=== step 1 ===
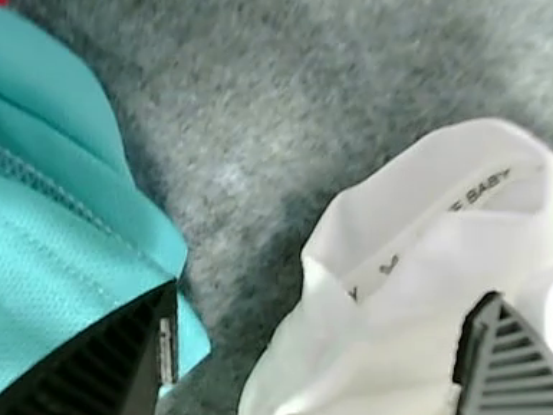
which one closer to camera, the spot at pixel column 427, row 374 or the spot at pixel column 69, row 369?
the spot at pixel column 69, row 369

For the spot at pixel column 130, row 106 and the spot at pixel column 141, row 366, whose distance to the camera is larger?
the spot at pixel column 130, row 106

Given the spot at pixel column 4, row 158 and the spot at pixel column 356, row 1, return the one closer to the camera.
the spot at pixel column 4, row 158

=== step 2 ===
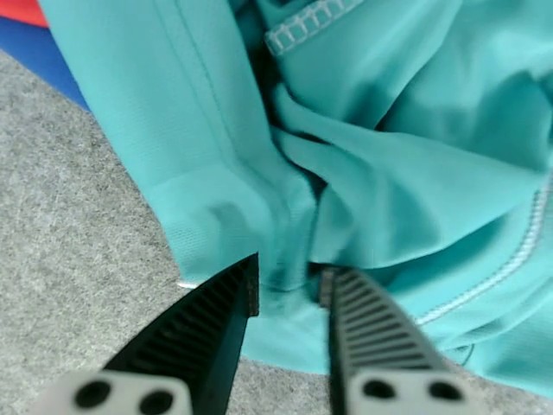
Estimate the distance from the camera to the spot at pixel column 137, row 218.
15.5 cm

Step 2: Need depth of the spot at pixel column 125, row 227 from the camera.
15.7 cm

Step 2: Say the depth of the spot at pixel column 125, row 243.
15.9 cm

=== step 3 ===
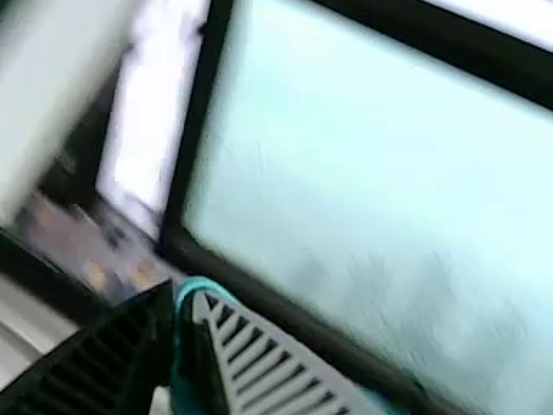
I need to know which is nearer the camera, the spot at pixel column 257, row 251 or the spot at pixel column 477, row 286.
the spot at pixel column 477, row 286

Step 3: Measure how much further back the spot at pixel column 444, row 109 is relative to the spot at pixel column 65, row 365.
70.3 cm

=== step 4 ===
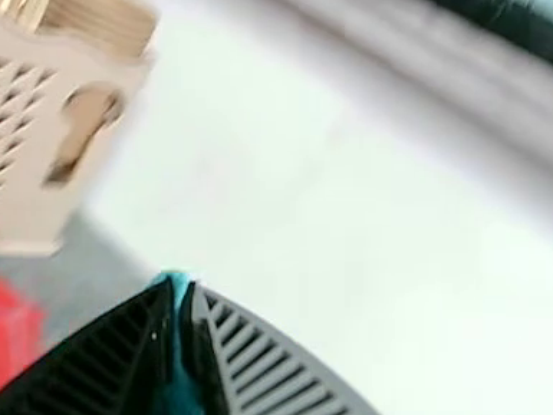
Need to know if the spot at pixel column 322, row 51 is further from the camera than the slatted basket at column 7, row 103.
yes

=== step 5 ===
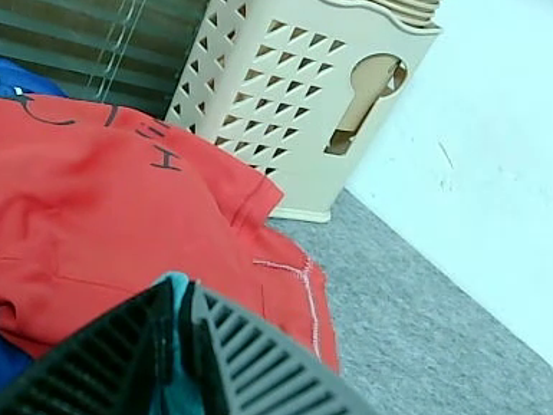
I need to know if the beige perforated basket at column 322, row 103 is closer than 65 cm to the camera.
yes

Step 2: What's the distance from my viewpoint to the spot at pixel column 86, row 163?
14.8 cm

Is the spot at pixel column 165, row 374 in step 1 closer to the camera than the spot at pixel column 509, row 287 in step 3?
yes

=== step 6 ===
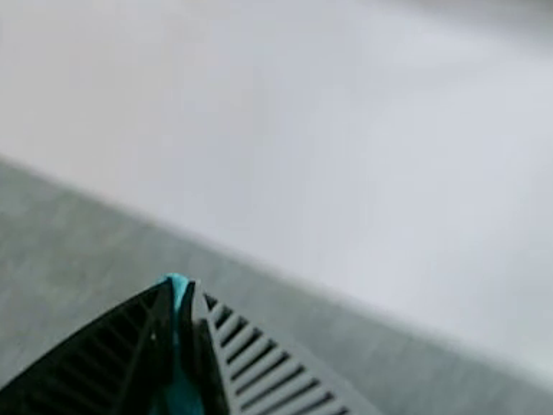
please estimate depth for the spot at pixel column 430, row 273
47.7 cm

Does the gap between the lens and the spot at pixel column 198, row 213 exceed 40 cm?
yes

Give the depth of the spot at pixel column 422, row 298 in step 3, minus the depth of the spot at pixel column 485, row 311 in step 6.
43.9 cm

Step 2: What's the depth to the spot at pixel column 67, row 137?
14.5 cm

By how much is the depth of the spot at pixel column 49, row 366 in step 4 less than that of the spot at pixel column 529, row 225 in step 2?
2.5 cm

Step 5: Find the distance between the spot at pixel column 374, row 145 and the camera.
61.9 cm

